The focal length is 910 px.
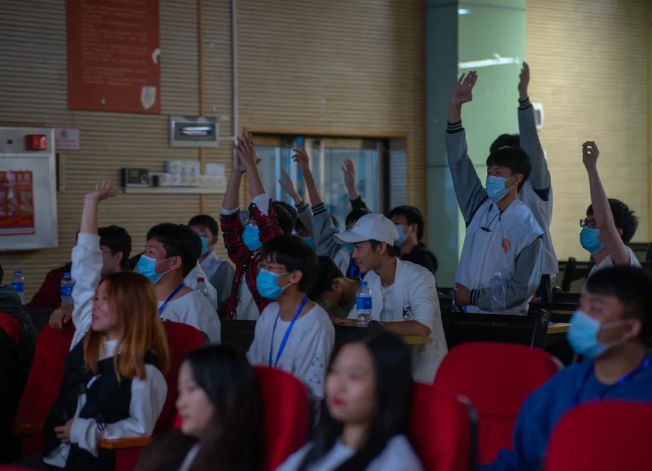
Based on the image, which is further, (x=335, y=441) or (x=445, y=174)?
(x=445, y=174)

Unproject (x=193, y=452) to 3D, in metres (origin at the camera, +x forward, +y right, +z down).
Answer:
(2.84, -0.41, 0.68)

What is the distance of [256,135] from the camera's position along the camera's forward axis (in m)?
9.44

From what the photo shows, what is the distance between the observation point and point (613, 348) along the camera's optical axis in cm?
263

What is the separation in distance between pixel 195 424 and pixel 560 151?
30.1 feet

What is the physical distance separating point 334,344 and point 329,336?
5 cm

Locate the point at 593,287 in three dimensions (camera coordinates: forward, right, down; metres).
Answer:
(2.73, 0.80, 0.16)

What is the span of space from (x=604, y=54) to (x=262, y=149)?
4.84 metres

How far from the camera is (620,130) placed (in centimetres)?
1175

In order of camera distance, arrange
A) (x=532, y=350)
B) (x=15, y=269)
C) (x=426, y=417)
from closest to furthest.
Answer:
1. (x=426, y=417)
2. (x=532, y=350)
3. (x=15, y=269)

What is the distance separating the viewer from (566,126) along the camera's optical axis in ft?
36.7

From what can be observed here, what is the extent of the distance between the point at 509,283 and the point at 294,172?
493cm

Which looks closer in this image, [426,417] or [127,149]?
[426,417]

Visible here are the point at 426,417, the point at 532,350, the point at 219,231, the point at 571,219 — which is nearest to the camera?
the point at 426,417

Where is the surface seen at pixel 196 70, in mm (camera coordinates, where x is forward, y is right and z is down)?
(8891, -1262, -1612)

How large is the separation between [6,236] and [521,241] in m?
4.67

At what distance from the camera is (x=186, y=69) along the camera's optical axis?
8836 millimetres

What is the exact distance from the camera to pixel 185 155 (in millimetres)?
8836

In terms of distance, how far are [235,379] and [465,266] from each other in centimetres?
300

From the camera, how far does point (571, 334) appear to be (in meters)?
2.69

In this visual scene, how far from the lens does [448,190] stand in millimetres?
10125

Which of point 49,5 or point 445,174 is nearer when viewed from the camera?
point 49,5

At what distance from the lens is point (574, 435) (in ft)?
6.77
